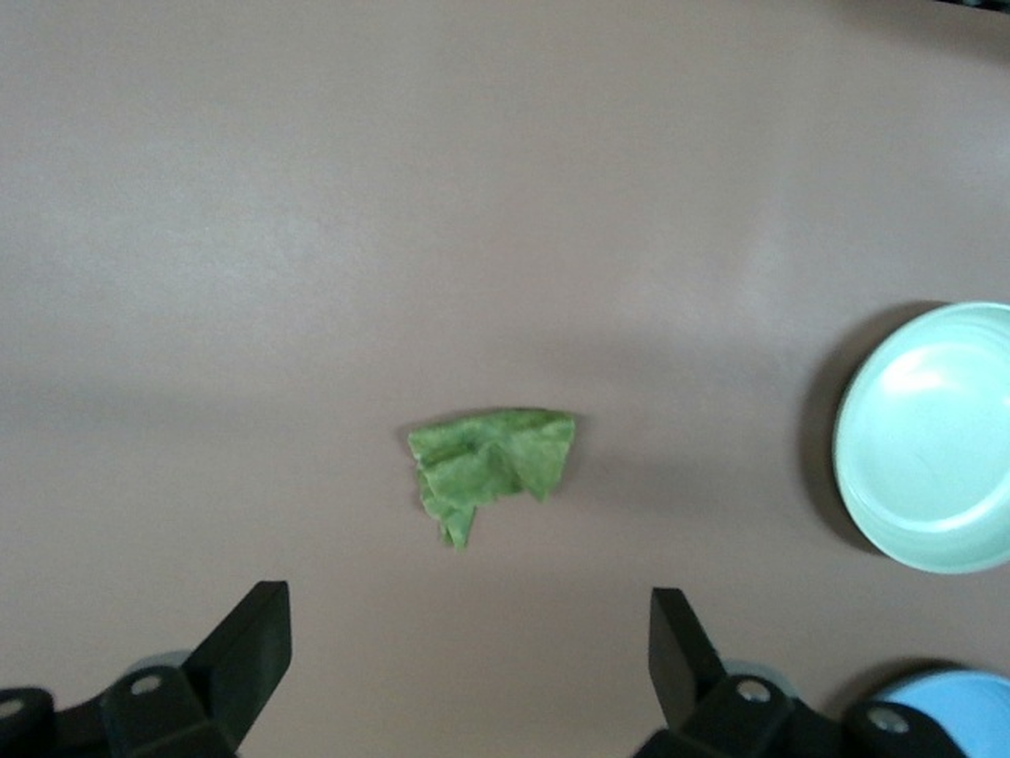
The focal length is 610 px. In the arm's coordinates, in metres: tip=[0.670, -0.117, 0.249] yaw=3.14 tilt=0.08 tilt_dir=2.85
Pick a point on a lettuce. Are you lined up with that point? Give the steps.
Lettuce: at (491, 468)
Going straight down, the gripper lands at: (467, 438)
Gap right in the picture ≈ 0.016 m
Gap up in the picture ≈ -0.022 m
Picture right, in the arm's axes = (cos(yaw), sin(yaw)) = (cos(3.14), sin(3.14)) = (-1.000, 0.002)
Picture up, in the arm's axes = (-sin(yaw), cos(yaw)) = (-0.002, -1.000)
Move = gap right · picture right + gap up · picture up = 0.016 · (-1.000, 0.002) + (-0.022) · (-0.002, -1.000) = (-0.016, 0.022) m
Target = tip + move = (0.670, -0.117) + (-0.016, 0.022) = (0.654, -0.095) m
Distance to move = √((-0.016)² + 0.022²) = 0.027 m
Lined up (within 0.02 m)? 0.027 ≥ 0.02, so no
